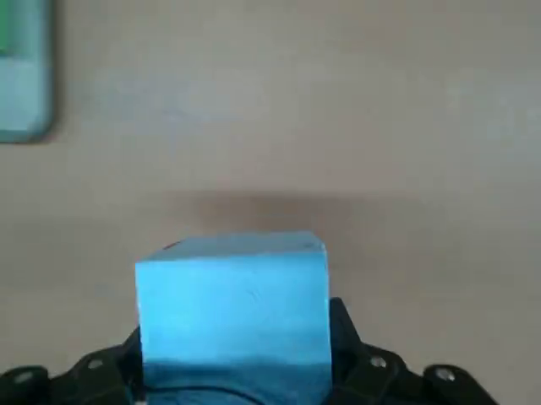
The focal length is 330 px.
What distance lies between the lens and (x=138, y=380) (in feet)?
0.344

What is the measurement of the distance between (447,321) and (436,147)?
190 millimetres

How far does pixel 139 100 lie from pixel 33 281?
8.02 inches

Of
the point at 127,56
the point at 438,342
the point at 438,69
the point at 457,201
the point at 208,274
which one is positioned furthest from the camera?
the point at 438,342

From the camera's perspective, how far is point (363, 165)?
0.318 metres

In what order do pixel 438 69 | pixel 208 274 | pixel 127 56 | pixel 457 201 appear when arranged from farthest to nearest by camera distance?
pixel 457 201, pixel 438 69, pixel 127 56, pixel 208 274

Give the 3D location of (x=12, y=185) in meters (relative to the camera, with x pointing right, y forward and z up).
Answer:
(-0.240, 0.299, 0.019)

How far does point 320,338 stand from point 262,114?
23.8 cm

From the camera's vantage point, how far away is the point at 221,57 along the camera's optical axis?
293 mm

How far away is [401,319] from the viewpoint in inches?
13.73

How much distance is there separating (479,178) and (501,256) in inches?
3.53

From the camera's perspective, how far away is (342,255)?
1.090 feet

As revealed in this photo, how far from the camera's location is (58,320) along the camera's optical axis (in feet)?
1.059

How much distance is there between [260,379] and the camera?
0.104 metres

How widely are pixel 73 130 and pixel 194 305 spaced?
0.872ft

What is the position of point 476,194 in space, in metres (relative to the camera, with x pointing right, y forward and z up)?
(0.207, 0.331, 0.012)

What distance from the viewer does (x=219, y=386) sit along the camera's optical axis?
105mm

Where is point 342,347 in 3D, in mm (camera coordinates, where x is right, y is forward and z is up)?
(23, 106, -46)

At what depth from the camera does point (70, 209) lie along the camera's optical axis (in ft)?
1.004

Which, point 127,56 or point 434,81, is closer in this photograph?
point 127,56

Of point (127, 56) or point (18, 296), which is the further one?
point (18, 296)

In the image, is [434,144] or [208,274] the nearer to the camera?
[208,274]

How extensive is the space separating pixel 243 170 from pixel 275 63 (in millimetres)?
102
